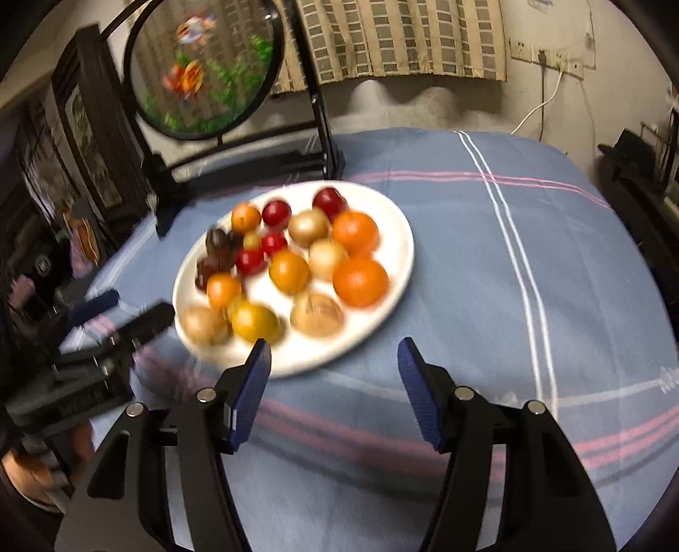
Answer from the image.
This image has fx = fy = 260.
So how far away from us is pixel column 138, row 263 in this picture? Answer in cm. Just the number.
36.9
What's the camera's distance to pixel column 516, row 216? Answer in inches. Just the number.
9.4
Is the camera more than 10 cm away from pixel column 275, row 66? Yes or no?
Yes
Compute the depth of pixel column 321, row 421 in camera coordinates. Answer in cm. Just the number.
16.9
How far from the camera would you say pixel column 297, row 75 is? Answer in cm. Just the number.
63.4
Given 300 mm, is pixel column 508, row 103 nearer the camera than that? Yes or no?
No
